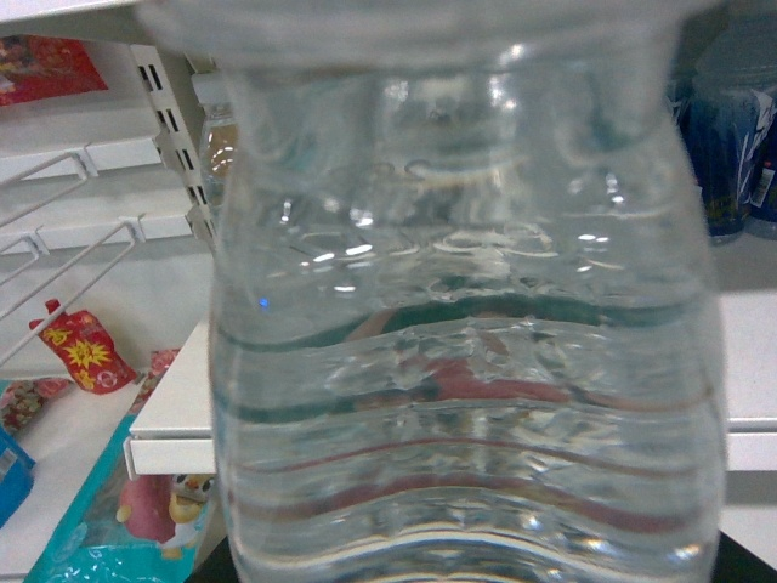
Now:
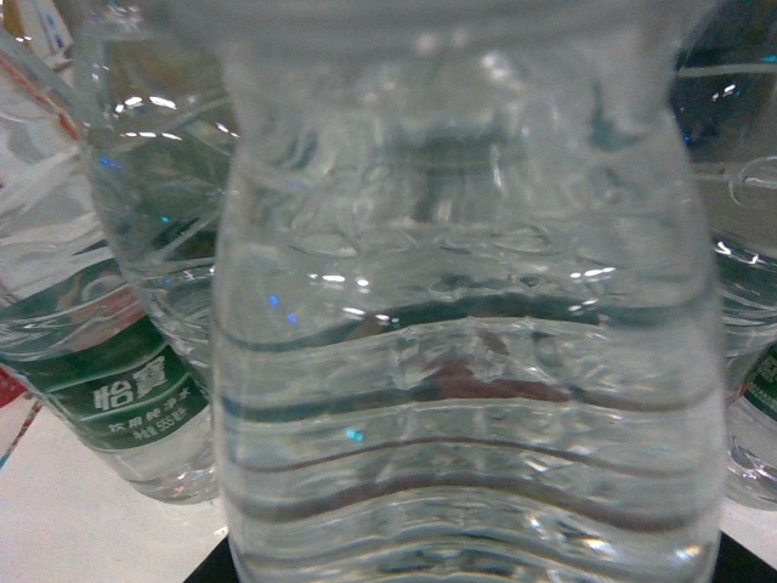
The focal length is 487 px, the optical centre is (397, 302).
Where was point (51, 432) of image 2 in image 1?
[203, 334]
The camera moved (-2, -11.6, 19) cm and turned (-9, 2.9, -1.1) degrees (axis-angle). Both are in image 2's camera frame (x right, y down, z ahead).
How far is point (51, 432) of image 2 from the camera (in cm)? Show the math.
Match in image 1: (203, 334)
Lens distortion: small
Without the rotation = (203, 334) rotated by (9, -2.9, 1.1) degrees = (173, 253)
Shift in y = 253 - 432 = -179 px
Pixels from centre = 253 - 302 = -49 px
Depth = (focal length * move down - pixels from centre * move ahead) / shift = (487 * (-11.6) - (-49) * 19) / (-179) = (-5649.2 - (-931)) / (-179) = -4718.2 / (-179) = 26.4 cm
